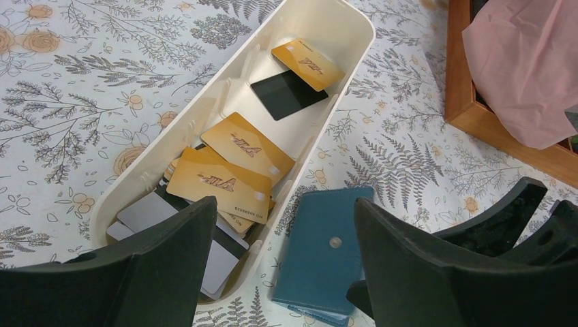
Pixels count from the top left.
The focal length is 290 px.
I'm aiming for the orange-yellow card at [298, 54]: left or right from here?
right
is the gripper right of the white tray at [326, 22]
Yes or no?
no
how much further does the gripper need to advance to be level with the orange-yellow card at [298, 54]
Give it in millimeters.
259 millimeters
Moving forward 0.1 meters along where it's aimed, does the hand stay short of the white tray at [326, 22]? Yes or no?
yes
